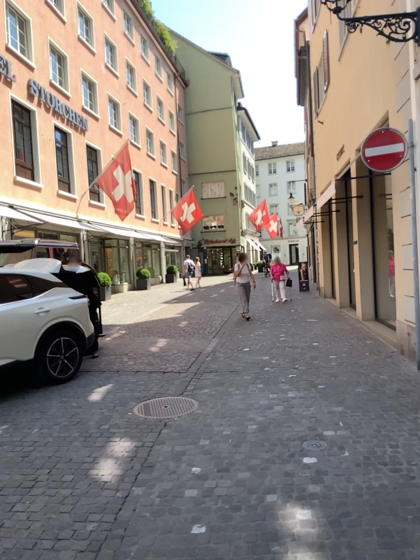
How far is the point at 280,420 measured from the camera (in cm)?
435

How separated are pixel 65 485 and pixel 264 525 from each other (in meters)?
1.49

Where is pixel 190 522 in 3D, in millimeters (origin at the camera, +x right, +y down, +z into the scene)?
(-123, 1466, 2773)

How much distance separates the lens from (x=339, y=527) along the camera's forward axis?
2.61 m

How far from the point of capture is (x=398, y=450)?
3.52 meters

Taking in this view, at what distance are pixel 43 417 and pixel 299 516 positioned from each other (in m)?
3.02

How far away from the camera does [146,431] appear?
430cm

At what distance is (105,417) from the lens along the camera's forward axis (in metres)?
4.67

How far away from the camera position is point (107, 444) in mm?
4031

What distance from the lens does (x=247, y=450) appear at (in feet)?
12.3

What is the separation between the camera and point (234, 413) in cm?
463

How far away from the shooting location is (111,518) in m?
2.88

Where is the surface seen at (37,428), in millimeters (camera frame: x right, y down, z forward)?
(-1678, 1453, 4469)

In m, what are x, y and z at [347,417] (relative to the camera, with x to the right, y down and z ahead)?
(1.26, 1.29, 4.27)
